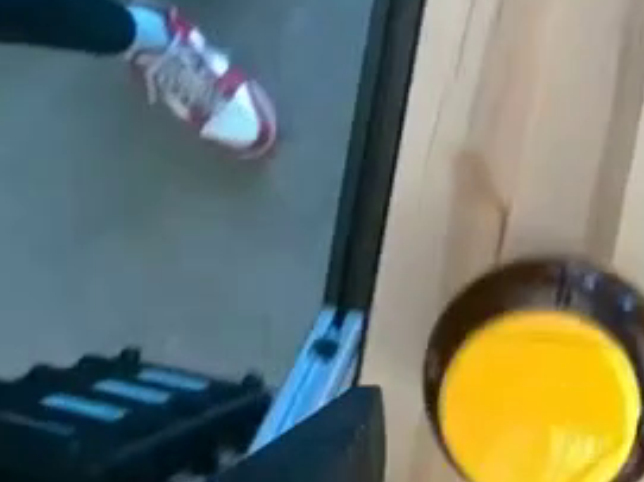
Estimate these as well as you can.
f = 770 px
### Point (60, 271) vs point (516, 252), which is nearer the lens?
point (516, 252)

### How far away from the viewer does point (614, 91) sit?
29.6 cm

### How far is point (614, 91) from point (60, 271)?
130.6 cm

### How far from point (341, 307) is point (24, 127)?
129.2 cm

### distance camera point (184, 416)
43.4 cm

